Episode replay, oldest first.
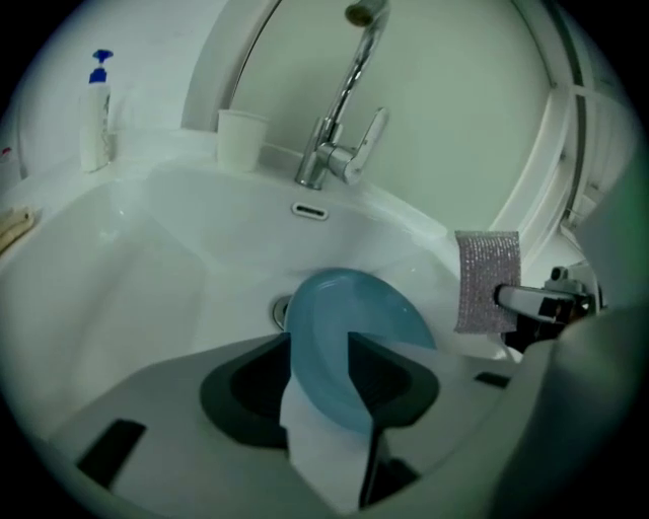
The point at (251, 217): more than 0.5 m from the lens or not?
no
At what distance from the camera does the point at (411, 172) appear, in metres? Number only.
0.422
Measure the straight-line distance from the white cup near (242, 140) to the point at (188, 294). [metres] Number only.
0.210
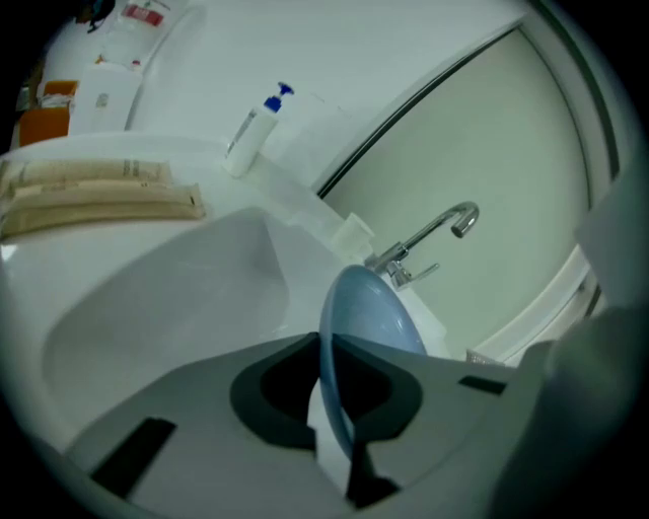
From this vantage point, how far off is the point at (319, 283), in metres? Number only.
0.320
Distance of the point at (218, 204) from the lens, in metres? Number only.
0.177
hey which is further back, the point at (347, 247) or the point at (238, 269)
point at (347, 247)
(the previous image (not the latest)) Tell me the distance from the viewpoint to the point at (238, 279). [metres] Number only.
0.215
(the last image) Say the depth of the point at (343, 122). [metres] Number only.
0.269
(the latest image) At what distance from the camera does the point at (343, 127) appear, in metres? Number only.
0.275
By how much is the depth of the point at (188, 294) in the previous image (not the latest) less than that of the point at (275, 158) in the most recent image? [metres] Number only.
0.161
